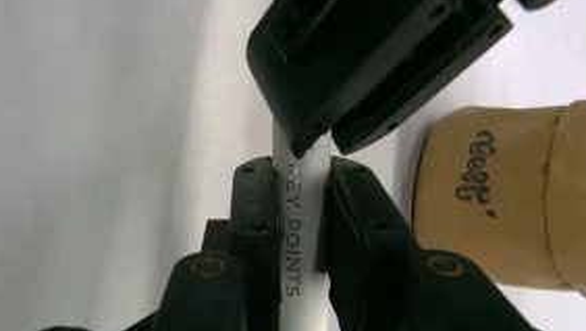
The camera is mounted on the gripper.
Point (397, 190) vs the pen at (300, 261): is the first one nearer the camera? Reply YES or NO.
NO
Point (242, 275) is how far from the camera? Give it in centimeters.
approx. 6.8 cm
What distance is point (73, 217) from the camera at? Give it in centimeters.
approx. 11.7 cm
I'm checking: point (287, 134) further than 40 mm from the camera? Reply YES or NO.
YES
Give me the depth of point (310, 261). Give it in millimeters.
approx. 85 mm
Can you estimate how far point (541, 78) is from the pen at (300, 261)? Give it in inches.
approx. 12.3 in
